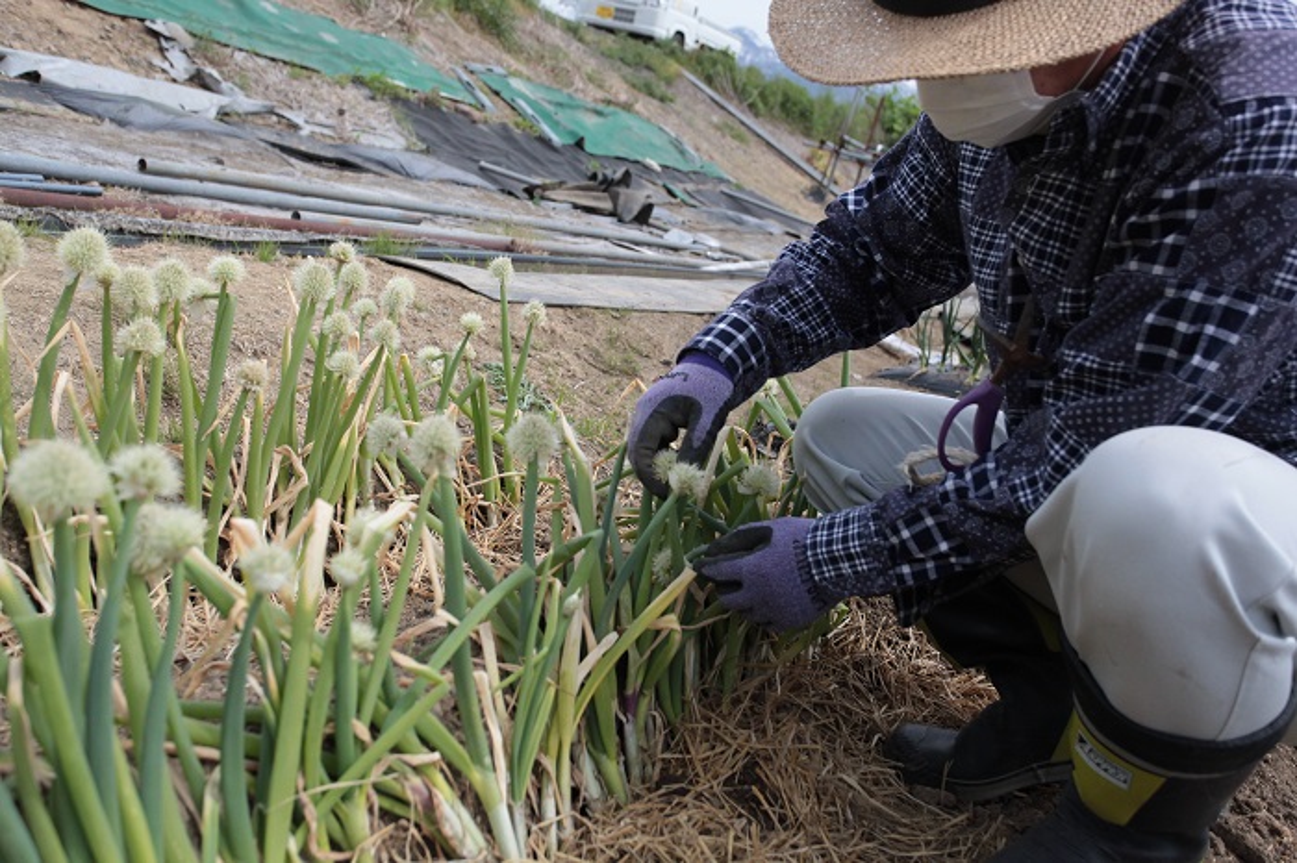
Operator: narrower than 0.2 m, the purple work glove near <679, 413>? (yes/no)
Robot: yes
Operator: What's the actual width across the checkered sleeve near <851, 271>? Use a full sentence.
Robot: The estimated width of the checkered sleeve near <851, 271> is 0.16 m.
Operator: Distance of the purple work glove near <679, 413> from the lens? Use a full sentence.
Robot: In camera coordinates, the purple work glove near <679, 413> has a depth of 1.87 m.
Operator: Give the true size of the white face mask along its longest axis. Use a full sentence.
Robot: Judging from the image, the white face mask is about 0.16 m long.
Operator: Let me check the distance from the checkered sleeve near <851, 271> to the purple work glove near <679, 413>. Use a full sentence.
Robot: Measured point to point, the checkered sleeve near <851, 271> and the purple work glove near <679, 413> are 0.30 m apart.
